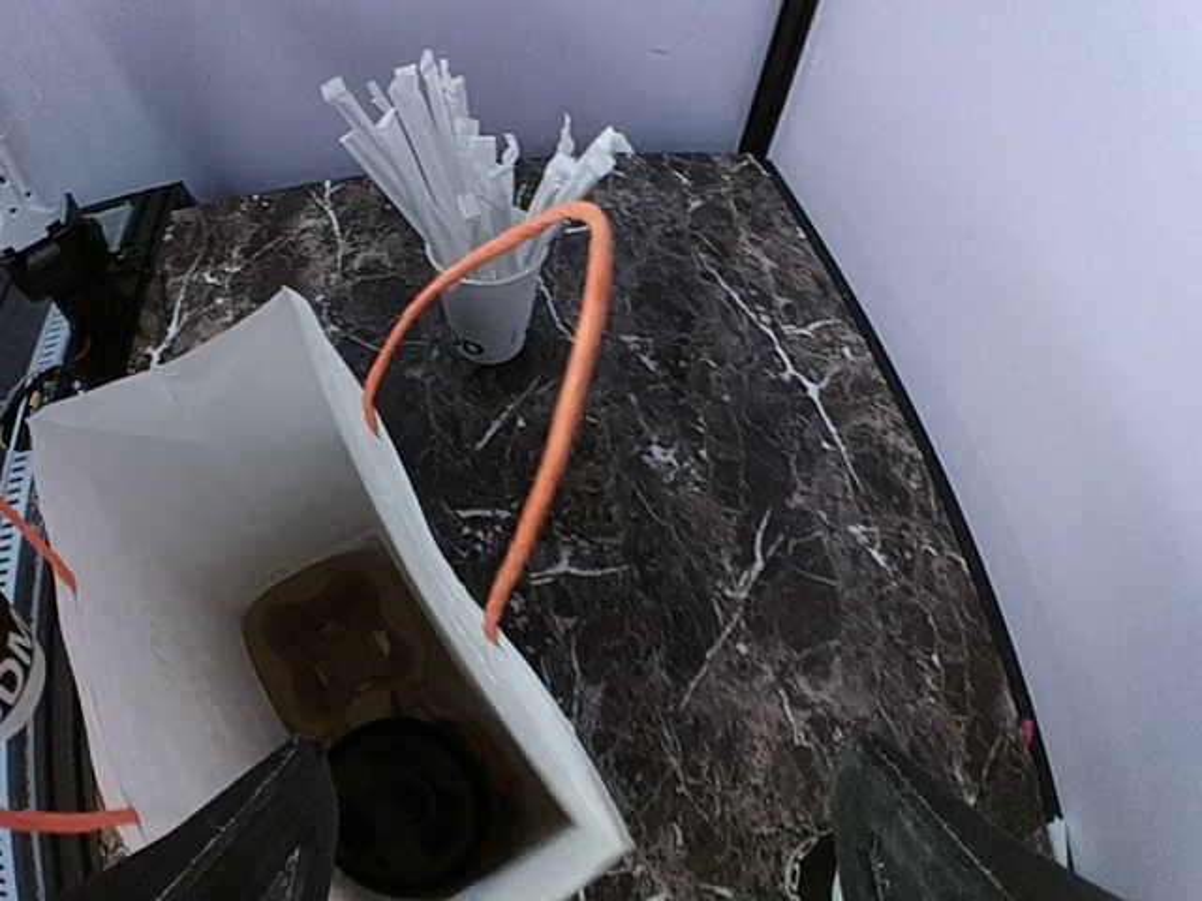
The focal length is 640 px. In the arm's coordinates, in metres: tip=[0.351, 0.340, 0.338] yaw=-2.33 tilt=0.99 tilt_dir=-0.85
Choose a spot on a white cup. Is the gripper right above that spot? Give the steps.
White cup: at (485, 314)
Spot straight below the gripper: (517, 791)
Gap right in the picture ≈ -0.040 m
Gap up in the picture ≈ 0.319 m
Picture right, in the arm's axes = (cos(yaw), sin(yaw)) = (cos(-2.33), sin(-2.33)) = (-0.688, -0.725)
Picture up, in the arm's axes = (-sin(yaw), cos(yaw)) = (0.725, -0.688)
Move = gap right · picture right + gap up · picture up = -0.040 · (-0.688, -0.725) + 0.319 · (0.725, -0.688) = (0.259, -0.190) m
Target = tip + move = (0.351, 0.340) + (0.259, -0.190) = (0.610, 0.150) m
Distance to move = √(0.259² + (-0.190)²) = 0.321 m
Lined up (within 0.02 m)? 0.321 ≥ 0.02, so no
